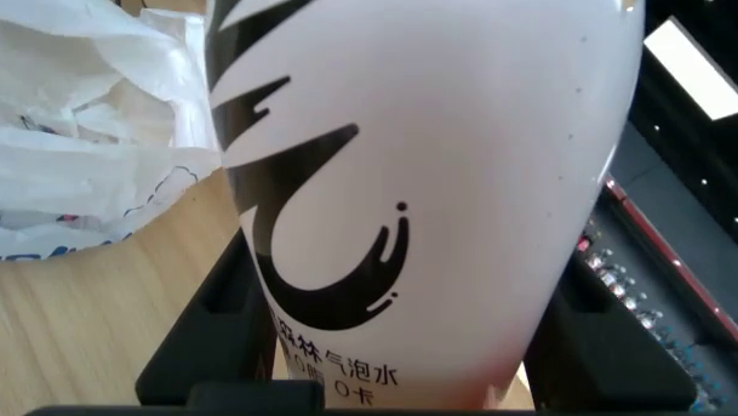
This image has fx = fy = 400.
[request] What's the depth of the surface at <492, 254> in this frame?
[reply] around 62 mm
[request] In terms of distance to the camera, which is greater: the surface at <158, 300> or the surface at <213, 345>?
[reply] the surface at <158, 300>
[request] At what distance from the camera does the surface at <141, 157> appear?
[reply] around 249 mm
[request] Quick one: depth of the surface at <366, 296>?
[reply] around 66 mm
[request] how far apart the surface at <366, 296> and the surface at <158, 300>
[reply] around 275 mm
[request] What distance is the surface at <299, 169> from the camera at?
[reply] around 60 mm
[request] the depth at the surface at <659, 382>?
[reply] around 64 mm
